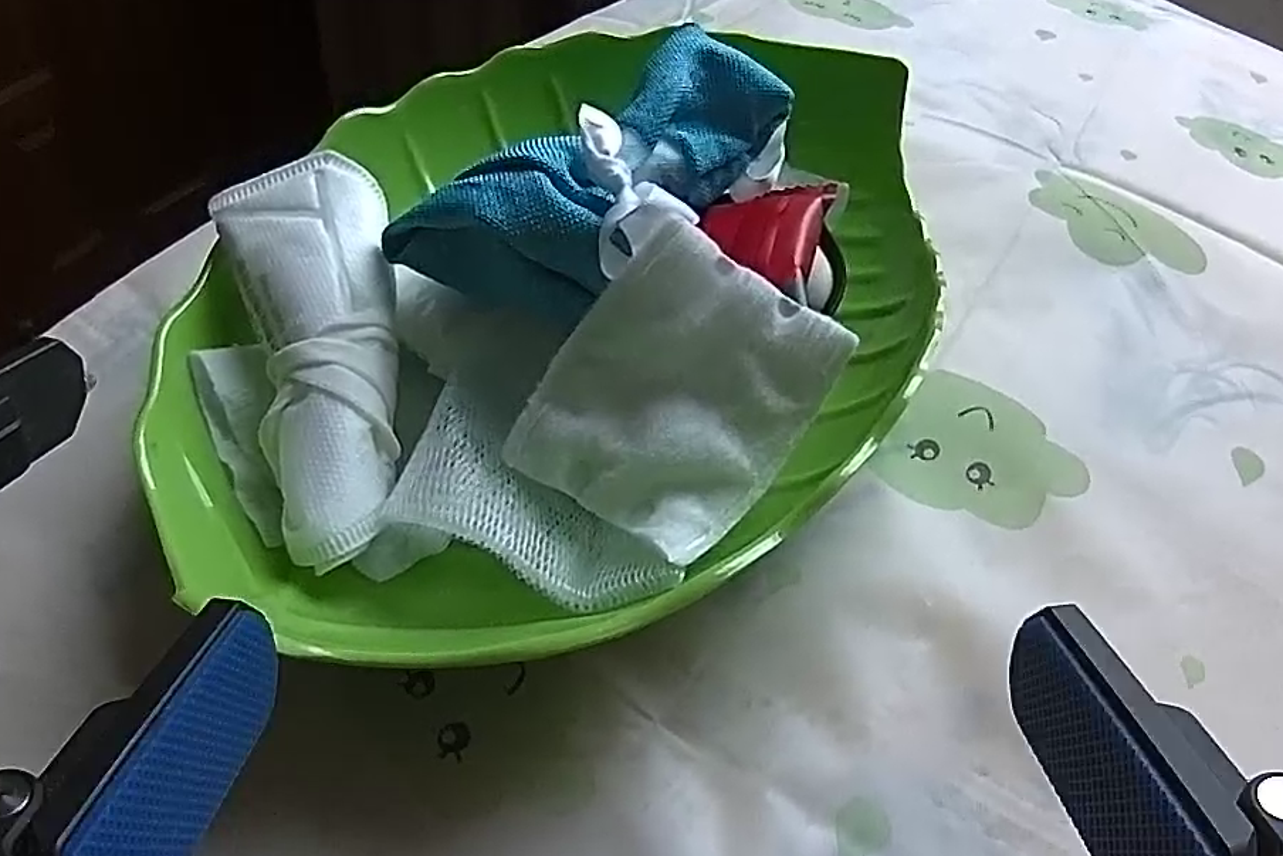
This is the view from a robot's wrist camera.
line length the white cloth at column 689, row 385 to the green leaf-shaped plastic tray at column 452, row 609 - 63 mm.
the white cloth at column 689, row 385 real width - 48 mm.
